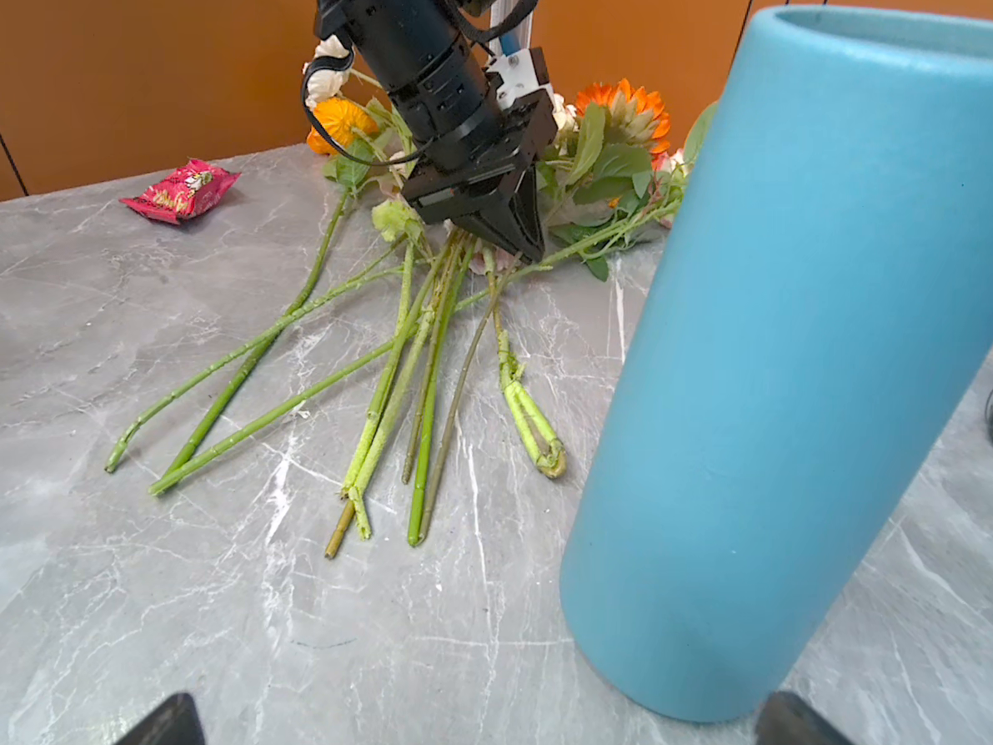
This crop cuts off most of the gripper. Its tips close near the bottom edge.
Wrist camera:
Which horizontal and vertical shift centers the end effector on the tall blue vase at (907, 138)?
Right: 0.079 m; up: 0.081 m.
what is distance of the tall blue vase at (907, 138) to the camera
0.102 m.
